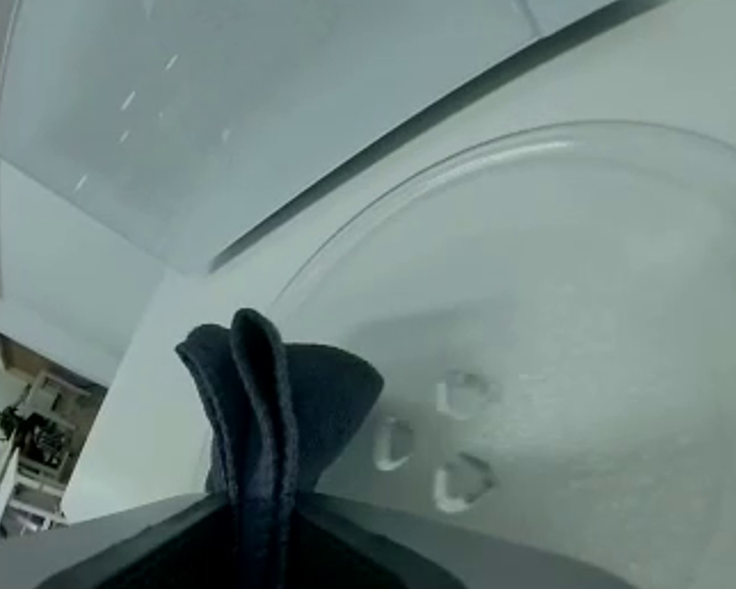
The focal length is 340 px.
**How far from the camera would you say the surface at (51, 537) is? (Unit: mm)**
47

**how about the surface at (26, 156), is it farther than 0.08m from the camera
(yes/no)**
yes

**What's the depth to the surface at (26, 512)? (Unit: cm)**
90.7

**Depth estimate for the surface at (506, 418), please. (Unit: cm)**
10.8

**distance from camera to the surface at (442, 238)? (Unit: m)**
0.162

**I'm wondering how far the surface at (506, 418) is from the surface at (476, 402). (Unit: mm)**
12

